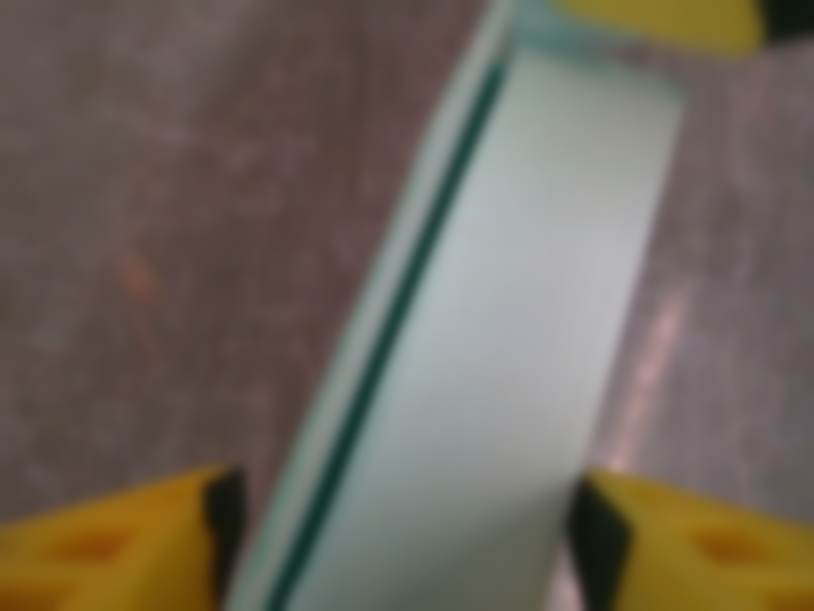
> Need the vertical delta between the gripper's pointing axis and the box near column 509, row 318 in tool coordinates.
1.2 in up
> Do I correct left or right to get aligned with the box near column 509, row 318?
right
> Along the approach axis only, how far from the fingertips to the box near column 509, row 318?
approximately 0.4 in
